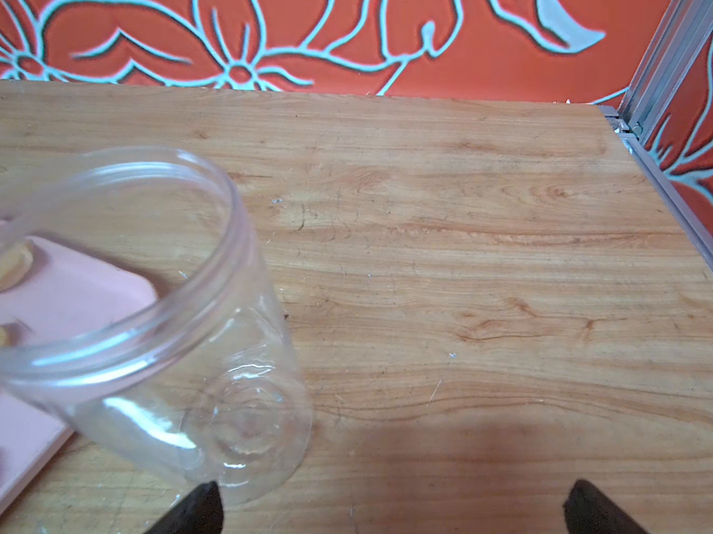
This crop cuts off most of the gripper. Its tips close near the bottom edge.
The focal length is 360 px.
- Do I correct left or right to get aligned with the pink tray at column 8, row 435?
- That's left.
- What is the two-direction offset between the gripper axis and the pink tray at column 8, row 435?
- Move the gripper 7.0 in to the left and 1.4 in down.
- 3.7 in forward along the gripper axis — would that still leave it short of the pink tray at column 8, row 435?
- No
